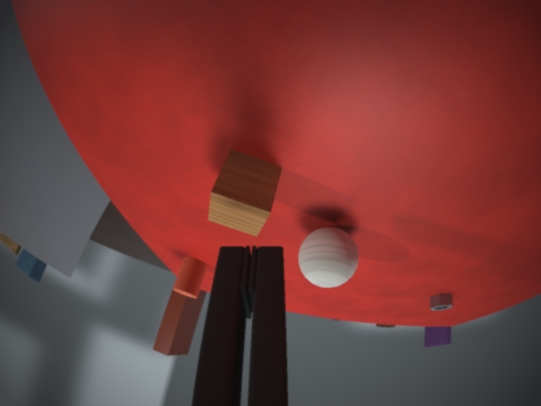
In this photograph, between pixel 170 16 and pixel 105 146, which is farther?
pixel 105 146

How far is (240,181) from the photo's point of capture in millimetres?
118

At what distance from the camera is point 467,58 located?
5.6 centimetres

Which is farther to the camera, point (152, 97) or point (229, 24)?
point (152, 97)

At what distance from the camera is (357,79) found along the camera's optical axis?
3.14 inches

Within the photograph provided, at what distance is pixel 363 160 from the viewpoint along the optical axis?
0.11 meters

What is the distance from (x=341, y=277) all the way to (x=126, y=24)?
0.18 meters

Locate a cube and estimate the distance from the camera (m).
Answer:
(243,193), 0.115 m

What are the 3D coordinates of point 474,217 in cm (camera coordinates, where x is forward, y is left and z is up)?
(12.2, -14.1, -1.0)

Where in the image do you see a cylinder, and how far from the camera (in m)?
(190, 277), 0.292 m

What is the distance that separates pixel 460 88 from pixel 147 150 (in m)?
0.17

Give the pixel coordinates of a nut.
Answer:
[441,301]

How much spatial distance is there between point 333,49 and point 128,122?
121 millimetres

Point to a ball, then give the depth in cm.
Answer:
[328,257], 14.1 cm

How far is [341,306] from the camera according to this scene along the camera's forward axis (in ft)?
1.20

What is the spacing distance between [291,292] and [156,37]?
0.34 metres

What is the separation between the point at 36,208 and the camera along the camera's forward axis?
352 millimetres

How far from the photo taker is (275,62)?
8.2 cm

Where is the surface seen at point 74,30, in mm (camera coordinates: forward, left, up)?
(71, 102, 90)

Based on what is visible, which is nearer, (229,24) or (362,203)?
(229,24)

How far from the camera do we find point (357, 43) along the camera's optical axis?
0.07m
